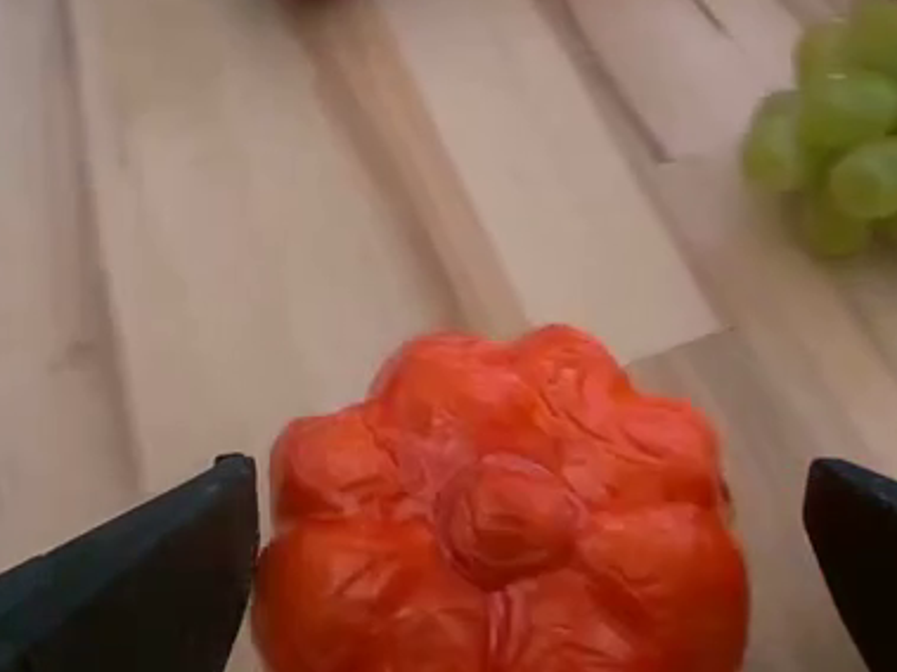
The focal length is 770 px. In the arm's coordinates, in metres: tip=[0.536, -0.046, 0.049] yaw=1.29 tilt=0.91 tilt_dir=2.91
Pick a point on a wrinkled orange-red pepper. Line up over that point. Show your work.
Wrinkled orange-red pepper: at (502, 545)
Going straight down, the gripper lands at: (545, 485)
Offset right in the picture ≈ -0.006 m
Offset up in the picture ≈ -0.010 m
Picture right, in the arm's axes = (cos(yaw), sin(yaw)) = (cos(1.29), sin(1.29)) = (0.277, 0.961)
Picture up, in the arm's axes = (-sin(yaw), cos(yaw)) = (-0.961, 0.277)
Move = offset right * picture right + offset up * picture up = -0.006 * (0.277, 0.961) + (-0.010) * (-0.961, 0.277) = (0.008, -0.009) m
Target = tip + move = (0.536, -0.046) + (0.008, -0.009) = (0.544, -0.055) m
Distance to move = sqrt(0.008^2 + (-0.009)^2) = 0.012 m
Lined up before moving (within 0.02 m)? 0.012 < 0.02, so yes
